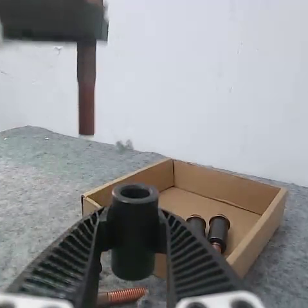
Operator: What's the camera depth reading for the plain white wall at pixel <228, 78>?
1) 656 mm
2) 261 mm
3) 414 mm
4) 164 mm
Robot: 3
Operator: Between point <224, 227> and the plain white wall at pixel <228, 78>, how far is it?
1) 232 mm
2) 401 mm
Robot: 1
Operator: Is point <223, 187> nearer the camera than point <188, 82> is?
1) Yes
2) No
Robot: 1
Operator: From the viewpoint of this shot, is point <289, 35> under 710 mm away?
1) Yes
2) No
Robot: 1
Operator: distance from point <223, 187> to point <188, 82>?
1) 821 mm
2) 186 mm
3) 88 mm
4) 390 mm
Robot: 2
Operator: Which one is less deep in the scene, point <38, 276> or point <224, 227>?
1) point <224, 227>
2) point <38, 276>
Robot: 2
